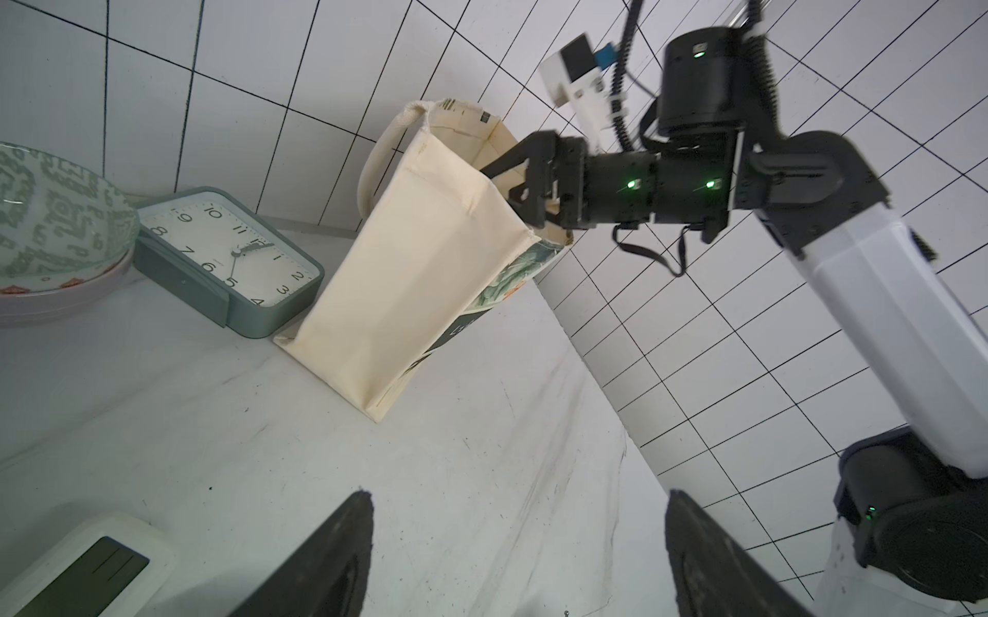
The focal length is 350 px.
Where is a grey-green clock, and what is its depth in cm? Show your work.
Location: (207, 249)
Opposite edges: (189, 304), (252, 212)
Size in pixels = √((252 − 189)² + (304 − 212)²) = 112 px
Actual size ≈ 10.9 cm
Depth = focal length × actual size ÷ size in pixels = 350 × 10.9 ÷ 112 = 34.1 cm
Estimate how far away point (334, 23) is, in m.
0.354
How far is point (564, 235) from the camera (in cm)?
32.2
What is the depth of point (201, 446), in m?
0.270
